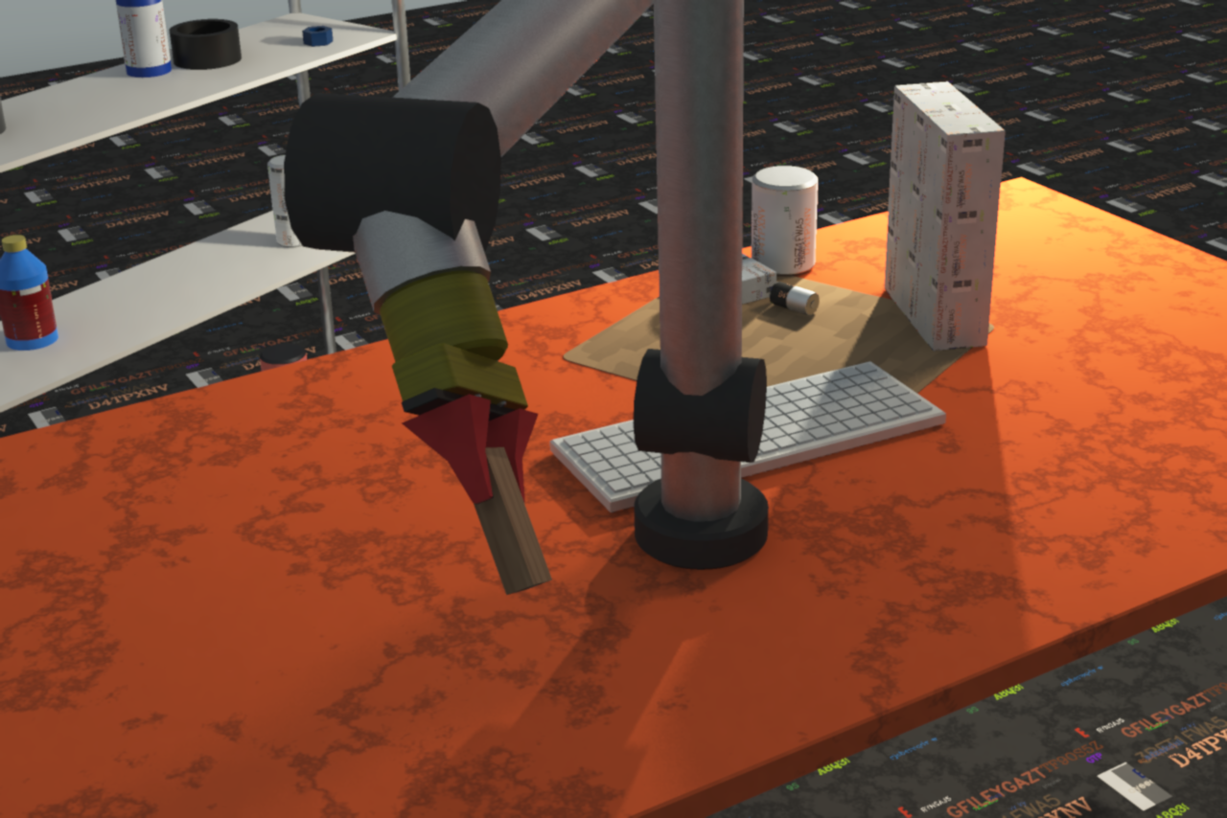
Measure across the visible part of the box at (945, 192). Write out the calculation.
True size ≈ 28.0 cm
Opposite edges: (937, 350), (951, 85)
Size in pixels = sqrt((951 - 937)^2 + (350 - 85)^2) = 265 px
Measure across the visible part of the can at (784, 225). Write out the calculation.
True size ≈ 12.5 cm
Opposite edges: (784, 166), (784, 276)
Size in pixels = 276 - 166 = 110 px
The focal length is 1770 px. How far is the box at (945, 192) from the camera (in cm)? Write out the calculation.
Distance = focal length * true size / size in pixels = 1770 * 28.0 / 265 = 187.0 cm
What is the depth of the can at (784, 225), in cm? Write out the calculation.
Distance = focal length * true size / size in pixels = 1770 * 12.5 / 110 = 201.1 cm
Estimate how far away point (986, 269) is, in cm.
181.8
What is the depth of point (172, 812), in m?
1.23
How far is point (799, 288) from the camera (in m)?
1.94
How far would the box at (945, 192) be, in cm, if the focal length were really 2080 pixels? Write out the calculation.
Distance = focal length * true size / size in pixels = 2080 * 28.0 / 265 = 219.8 cm
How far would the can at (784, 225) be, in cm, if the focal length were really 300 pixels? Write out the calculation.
Distance = focal length * true size / size in pixels = 300 * 12.5 / 110 = 34.1 cm
